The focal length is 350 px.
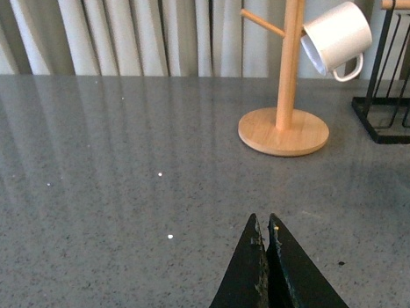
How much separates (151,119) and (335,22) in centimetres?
29.9

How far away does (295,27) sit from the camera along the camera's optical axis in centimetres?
40.2

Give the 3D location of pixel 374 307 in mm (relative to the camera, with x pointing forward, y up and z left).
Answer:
(265, -119, -131)

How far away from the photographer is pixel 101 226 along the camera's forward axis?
34.9 centimetres

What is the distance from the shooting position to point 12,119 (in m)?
0.552

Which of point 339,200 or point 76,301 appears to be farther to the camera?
point 339,200

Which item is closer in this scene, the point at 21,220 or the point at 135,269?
the point at 135,269

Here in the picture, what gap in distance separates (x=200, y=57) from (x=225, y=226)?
1.385 ft

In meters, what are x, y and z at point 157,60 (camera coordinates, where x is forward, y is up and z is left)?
(0.683, 0.182, 0.091)

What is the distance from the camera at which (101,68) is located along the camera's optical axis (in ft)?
2.319

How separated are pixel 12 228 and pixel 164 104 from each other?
1.045 feet

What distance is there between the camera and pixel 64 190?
0.399 metres

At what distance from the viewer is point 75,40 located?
67.5cm

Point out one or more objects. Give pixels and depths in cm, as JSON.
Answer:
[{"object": "wooden mug tree", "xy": [289, 61], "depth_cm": 42.6}, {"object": "small white cup", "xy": [337, 37], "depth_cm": 39.4}]

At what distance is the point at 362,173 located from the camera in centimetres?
41.5

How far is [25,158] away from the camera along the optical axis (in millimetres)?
456

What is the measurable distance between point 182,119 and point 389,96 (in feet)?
1.179

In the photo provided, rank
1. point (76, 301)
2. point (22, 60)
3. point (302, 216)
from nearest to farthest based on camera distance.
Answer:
point (76, 301) < point (302, 216) < point (22, 60)
